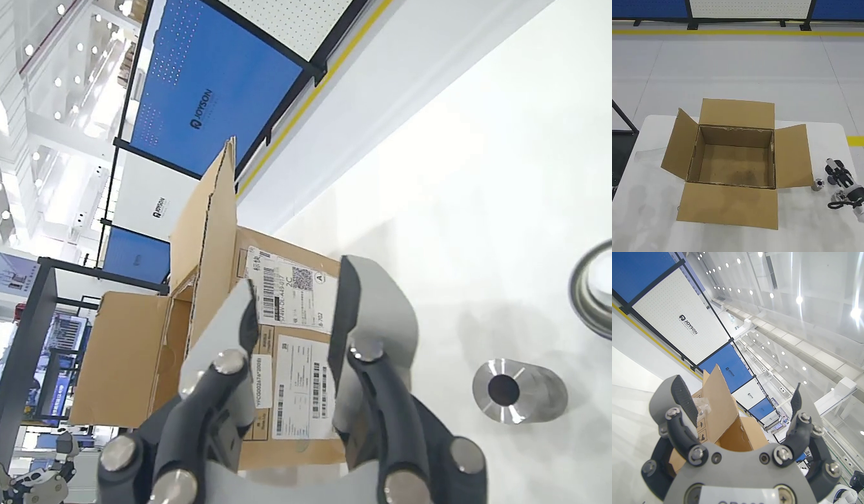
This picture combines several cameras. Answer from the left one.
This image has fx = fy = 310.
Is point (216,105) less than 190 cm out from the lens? No
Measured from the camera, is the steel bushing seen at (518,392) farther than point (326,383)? No
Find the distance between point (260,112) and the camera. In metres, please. Approximately 2.597 m
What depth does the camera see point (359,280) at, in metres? Approximately 0.105 m
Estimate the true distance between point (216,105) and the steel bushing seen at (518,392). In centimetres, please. Approximately 280.6 cm
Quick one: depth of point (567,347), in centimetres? Approximately 19.9 cm
